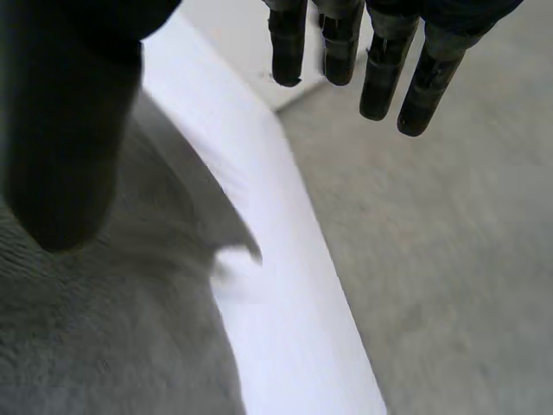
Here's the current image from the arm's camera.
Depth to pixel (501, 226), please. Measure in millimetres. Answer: Approximately 577 millimetres.
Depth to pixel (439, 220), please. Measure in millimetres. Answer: Approximately 632 millimetres.
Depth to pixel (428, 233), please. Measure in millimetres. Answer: Approximately 634 millimetres.
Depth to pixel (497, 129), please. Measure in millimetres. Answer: Approximately 632 millimetres.
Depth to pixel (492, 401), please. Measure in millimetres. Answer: Approximately 508 millimetres.
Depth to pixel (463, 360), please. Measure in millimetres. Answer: Approximately 544 millimetres.
